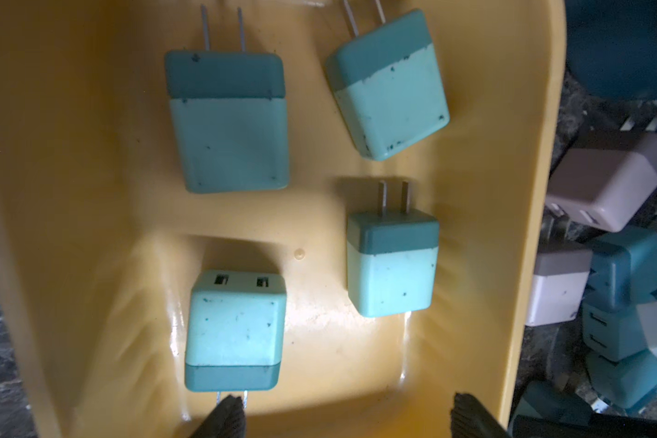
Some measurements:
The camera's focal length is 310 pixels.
Question: Is it false that the yellow plastic tray at pixel x=53, y=40 sits right of the photo's centre?
Answer: yes

Question: Which side of centre, left or right, is the only one the part of the yellow plastic tray at pixel x=53, y=40 is present in?
Answer: left

